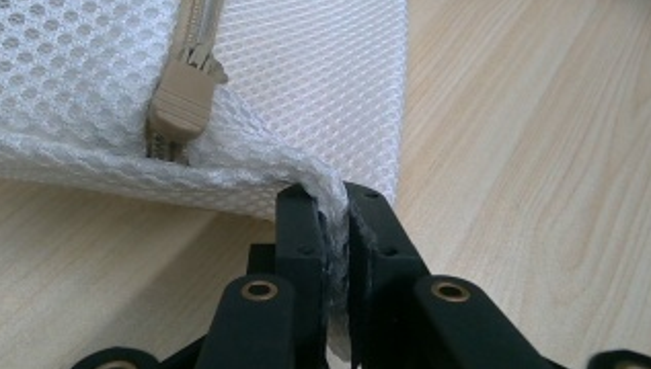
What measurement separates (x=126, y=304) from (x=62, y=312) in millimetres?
15

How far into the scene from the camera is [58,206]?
115 millimetres

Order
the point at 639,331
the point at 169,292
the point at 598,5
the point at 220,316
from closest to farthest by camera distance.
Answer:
the point at 220,316 → the point at 169,292 → the point at 639,331 → the point at 598,5

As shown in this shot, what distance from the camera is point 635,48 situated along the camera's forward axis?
0.783ft

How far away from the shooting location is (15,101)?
8.3 cm

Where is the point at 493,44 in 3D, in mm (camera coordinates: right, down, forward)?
(74, -63, 206)

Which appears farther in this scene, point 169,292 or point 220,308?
point 169,292

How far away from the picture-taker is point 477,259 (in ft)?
0.489

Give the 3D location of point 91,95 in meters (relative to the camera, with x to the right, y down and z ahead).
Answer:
(-0.048, -0.018, 0.086)

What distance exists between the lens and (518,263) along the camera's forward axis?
0.154m

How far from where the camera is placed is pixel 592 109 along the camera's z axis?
0.205 metres

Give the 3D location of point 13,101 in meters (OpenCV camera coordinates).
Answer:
(-0.062, -0.017, 0.083)

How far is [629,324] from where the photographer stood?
15.6 cm

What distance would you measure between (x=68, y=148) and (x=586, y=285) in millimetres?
163

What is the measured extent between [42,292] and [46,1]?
0.069 meters

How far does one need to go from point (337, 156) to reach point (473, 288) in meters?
0.072

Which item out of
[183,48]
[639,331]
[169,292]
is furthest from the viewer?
[639,331]

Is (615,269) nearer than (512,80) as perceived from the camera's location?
Yes

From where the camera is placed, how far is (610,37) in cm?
23.7

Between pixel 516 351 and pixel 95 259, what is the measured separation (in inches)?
3.97

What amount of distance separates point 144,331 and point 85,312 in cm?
1.6

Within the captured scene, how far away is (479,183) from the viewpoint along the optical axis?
0.542ft

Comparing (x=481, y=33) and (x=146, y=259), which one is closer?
(x=146, y=259)
